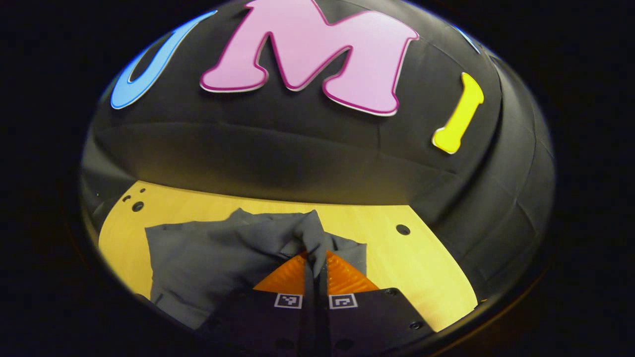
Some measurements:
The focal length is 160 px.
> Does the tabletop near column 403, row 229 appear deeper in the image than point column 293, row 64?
Yes.
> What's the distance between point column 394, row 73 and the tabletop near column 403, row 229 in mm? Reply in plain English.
The 3D distance between point column 394, row 73 and the tabletop near column 403, row 229 comes to 465 mm.
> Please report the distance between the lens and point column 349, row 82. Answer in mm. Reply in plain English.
Point column 349, row 82 appears at a camera distance of 204 mm.
